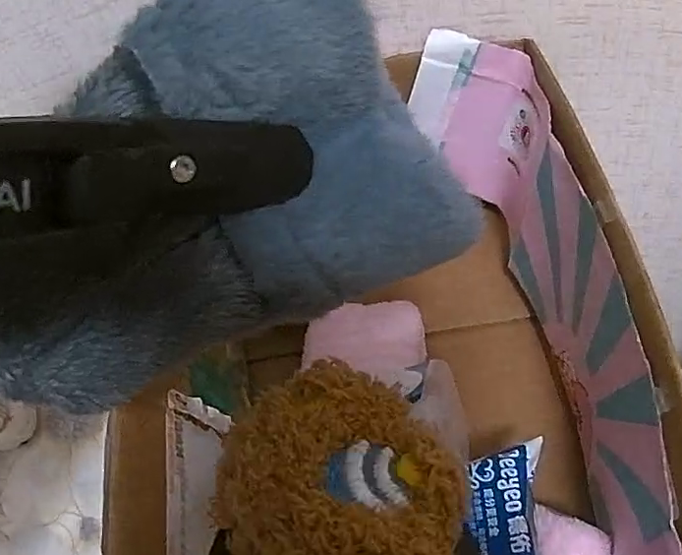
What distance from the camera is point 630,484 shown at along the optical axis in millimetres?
171

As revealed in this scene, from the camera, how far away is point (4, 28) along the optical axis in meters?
0.235

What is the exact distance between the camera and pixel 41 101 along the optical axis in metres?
0.271

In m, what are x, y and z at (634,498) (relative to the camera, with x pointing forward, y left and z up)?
(0.165, -0.093, -0.066)

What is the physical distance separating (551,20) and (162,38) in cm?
20.8

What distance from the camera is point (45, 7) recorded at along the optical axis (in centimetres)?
23.2

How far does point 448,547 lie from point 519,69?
0.227 meters

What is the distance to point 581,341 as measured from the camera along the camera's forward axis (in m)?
0.223

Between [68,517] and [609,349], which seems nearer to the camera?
[609,349]

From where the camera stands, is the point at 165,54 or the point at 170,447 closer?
the point at 165,54

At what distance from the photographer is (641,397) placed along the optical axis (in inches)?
6.50

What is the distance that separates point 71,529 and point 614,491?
0.815ft

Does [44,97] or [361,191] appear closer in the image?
[361,191]

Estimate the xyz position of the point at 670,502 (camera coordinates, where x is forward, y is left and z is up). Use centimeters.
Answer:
(13.9, -9.1, -5.8)

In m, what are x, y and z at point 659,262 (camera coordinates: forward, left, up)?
(0.387, -0.224, 0.019)

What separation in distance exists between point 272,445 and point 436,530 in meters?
0.033

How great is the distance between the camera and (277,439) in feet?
0.343

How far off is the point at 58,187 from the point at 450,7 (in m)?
0.220

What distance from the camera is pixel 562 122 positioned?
0.225 meters

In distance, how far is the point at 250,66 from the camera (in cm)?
11.2

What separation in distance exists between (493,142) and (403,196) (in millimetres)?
180

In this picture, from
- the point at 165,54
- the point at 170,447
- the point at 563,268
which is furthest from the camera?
the point at 563,268

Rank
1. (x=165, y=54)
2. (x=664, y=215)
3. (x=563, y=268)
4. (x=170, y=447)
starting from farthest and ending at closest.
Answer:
(x=664, y=215), (x=563, y=268), (x=170, y=447), (x=165, y=54)
